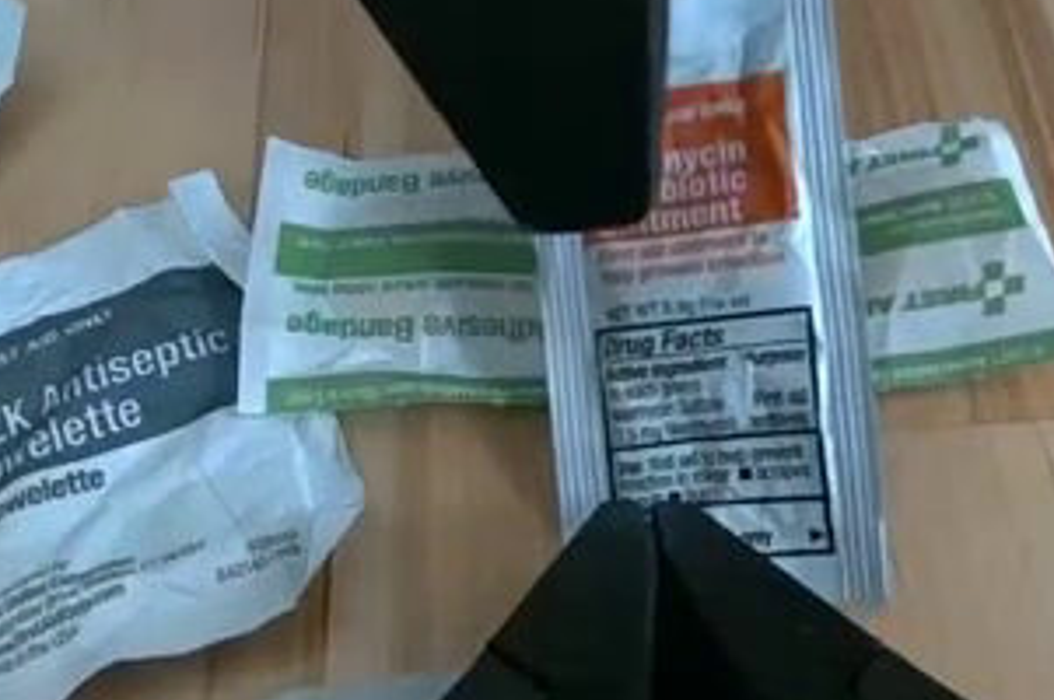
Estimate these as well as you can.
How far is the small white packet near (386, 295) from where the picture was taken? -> I'd say 4.8 in.
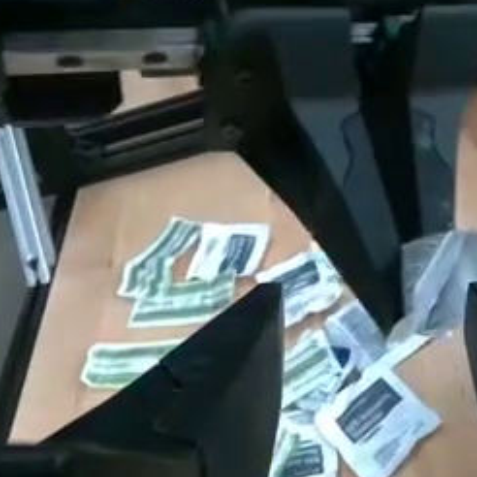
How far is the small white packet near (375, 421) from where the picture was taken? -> I'd say 13.5 in.
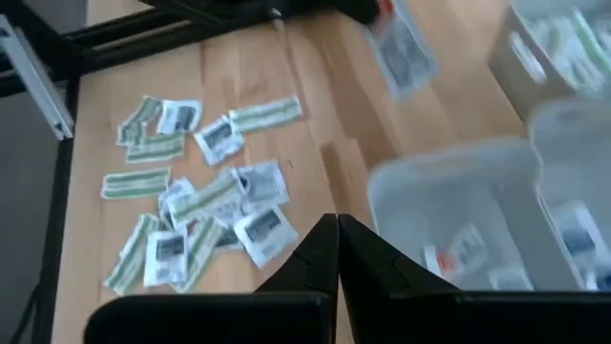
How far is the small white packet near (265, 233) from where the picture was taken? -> I'd say 12.7 in.
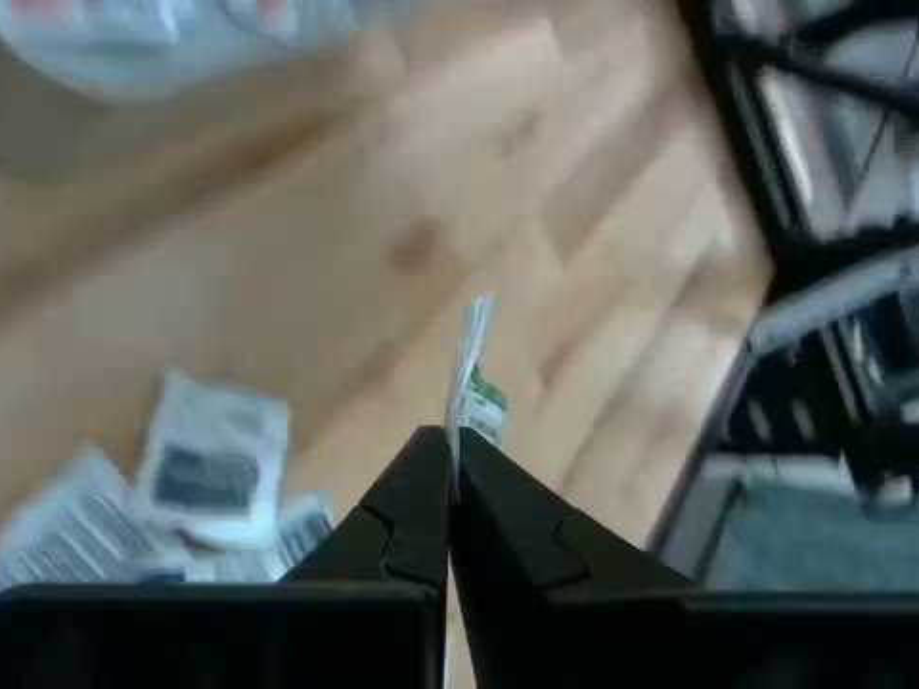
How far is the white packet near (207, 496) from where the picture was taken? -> I'd say 8.5 in.
